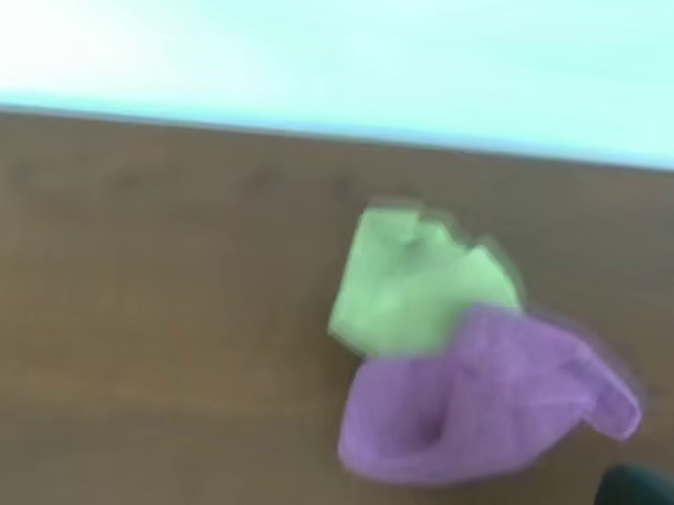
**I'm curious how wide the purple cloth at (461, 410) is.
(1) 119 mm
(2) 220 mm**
1

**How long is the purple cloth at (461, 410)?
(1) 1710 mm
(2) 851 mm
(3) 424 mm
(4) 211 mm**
4

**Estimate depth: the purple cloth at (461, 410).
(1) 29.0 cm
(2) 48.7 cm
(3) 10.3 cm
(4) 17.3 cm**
2

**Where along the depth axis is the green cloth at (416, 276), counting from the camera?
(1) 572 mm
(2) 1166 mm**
1

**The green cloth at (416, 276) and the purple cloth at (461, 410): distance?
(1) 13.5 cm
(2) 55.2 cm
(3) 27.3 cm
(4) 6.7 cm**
1

